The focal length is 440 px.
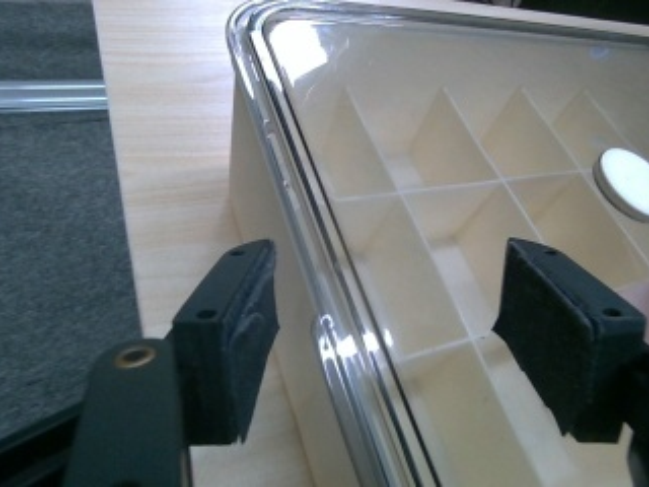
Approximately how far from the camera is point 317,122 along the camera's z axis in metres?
0.216

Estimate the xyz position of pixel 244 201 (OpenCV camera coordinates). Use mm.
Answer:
(-33, -17, 184)

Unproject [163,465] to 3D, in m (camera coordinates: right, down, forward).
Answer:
(-0.018, 0.025, 0.049)

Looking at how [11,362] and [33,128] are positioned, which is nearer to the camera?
[11,362]

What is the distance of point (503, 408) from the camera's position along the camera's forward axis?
138 millimetres

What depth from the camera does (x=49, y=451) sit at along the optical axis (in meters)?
0.063

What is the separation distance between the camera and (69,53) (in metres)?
1.096

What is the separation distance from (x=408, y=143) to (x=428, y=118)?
0.020 m

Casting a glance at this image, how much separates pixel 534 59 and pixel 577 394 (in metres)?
0.217

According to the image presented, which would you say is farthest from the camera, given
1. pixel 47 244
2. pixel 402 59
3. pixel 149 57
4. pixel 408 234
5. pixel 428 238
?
pixel 47 244

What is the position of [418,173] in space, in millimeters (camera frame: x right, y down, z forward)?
(55, -40, 253)

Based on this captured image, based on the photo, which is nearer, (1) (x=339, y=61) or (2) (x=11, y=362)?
(1) (x=339, y=61)

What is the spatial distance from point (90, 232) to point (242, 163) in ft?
2.679

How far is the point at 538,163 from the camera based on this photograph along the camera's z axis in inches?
9.62

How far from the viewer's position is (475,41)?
8.22 inches

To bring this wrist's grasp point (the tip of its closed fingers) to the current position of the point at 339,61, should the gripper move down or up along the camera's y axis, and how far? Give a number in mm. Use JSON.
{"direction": "up", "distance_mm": 86}

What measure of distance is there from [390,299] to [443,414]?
0.174 ft

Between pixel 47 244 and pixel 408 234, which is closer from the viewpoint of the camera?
pixel 408 234

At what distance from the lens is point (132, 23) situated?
26.2cm

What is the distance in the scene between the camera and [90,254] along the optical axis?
85.1 cm

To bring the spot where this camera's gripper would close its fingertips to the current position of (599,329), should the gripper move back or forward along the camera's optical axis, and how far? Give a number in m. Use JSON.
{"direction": "back", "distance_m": 0.047}

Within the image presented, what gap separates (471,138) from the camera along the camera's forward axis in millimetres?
211

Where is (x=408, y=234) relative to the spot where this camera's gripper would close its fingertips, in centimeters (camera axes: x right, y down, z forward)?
(1.8, -1.1, 6.2)

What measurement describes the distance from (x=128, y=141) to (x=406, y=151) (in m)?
0.149

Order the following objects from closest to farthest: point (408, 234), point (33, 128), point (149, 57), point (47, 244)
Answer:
point (408, 234) → point (149, 57) → point (47, 244) → point (33, 128)

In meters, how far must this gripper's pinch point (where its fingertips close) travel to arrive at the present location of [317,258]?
0.018
